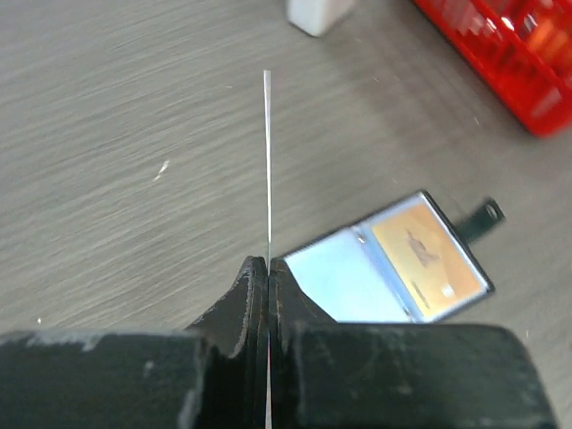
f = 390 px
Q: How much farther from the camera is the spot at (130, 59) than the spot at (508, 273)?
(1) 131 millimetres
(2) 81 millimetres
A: 2
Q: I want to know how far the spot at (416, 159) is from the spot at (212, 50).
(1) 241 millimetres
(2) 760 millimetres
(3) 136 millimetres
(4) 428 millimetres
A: 1
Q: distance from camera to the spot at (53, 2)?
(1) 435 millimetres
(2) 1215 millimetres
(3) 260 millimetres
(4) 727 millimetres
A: 1
